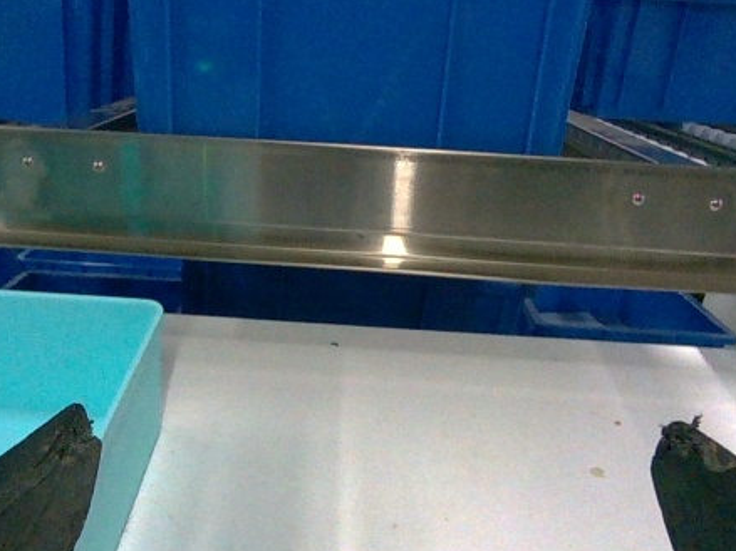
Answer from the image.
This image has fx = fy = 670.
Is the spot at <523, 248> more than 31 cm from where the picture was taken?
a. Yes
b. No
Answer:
a
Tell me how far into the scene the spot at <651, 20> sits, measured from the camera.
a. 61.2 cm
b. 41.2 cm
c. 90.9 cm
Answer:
c
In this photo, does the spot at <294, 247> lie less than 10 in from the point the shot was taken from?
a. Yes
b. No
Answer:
b
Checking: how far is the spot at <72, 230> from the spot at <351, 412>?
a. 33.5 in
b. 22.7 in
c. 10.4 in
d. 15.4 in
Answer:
c
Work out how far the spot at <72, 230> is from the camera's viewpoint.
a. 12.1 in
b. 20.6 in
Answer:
b
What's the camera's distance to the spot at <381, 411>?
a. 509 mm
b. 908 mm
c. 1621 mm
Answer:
a
